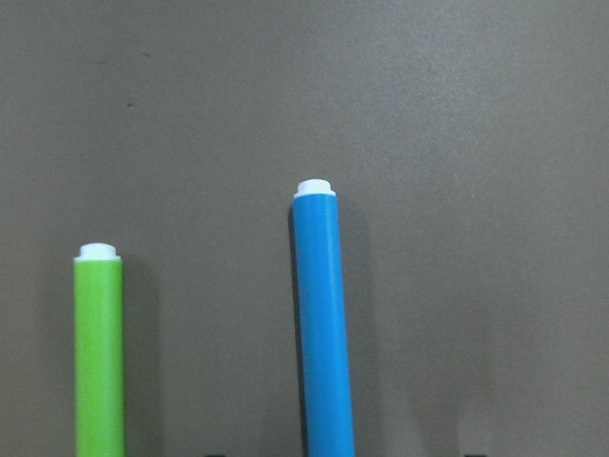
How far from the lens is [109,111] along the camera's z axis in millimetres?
170

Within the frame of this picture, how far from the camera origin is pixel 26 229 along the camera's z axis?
0.165 m

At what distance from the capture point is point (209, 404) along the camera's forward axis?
156 mm

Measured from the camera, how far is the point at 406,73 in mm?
169

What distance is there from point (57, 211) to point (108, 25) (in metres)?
0.076

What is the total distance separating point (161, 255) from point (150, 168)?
34mm

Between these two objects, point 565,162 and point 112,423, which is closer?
point 112,423

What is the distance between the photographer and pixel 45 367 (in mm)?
159

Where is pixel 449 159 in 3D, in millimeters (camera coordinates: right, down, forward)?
(54, -25, 165)

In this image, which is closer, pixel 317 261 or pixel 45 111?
pixel 317 261

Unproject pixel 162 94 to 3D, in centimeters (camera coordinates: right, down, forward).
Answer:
(-5.5, -5.1, 17.0)

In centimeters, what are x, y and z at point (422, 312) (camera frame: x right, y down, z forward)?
(4.2, 3.1, 15.8)

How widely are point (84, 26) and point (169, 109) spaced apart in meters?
0.050

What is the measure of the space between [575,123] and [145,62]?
167mm

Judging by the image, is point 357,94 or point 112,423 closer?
point 112,423

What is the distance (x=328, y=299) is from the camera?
0.481ft

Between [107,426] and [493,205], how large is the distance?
15.4cm

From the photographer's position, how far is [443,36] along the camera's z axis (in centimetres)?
17.1

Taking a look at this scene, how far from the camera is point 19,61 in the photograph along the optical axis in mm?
173

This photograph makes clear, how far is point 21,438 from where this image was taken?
15.6cm
